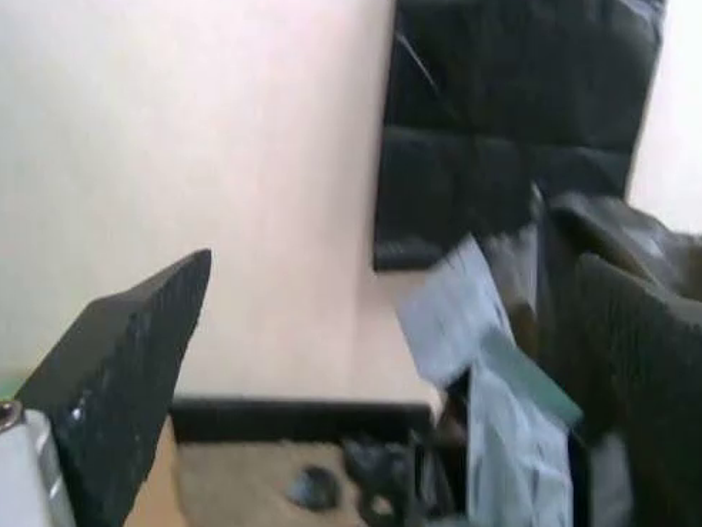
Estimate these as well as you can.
what is the distance from camera to the point at <390, 420> minus the distance to the point at <308, 7>
Answer: 19.3 cm.
I need to know which is nearer the camera, the point at <201, 183> or the point at <271, 466>.
Answer: The point at <201, 183>.
If you stretched a string from the point at <271, 466> straight to the point at <201, 183>, how long would it be?
Answer: 27.4 cm.
Report the depth value at the point at <581, 163>.
Answer: 50.2 cm.
Tell me the distance from the viewpoint to the point at <374, 327>.
Answer: 56.0 cm.
depth from camera for the point at <514, 219>
Answer: 50.1 cm.
